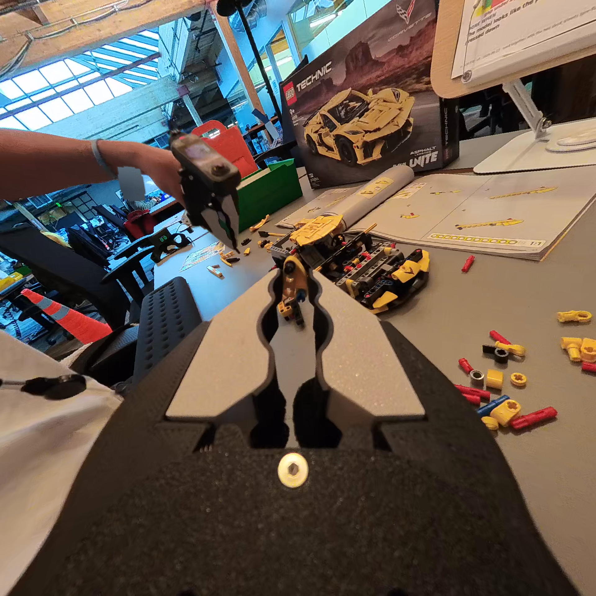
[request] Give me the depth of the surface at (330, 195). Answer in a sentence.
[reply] From where the picture was taken, the surface at (330, 195) is about 636 millimeters away.
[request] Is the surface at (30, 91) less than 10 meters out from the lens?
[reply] yes
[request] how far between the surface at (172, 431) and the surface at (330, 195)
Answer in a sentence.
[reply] A straight line from the surface at (172, 431) to the surface at (330, 195) would be 656 millimeters long.
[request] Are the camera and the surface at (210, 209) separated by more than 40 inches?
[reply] no
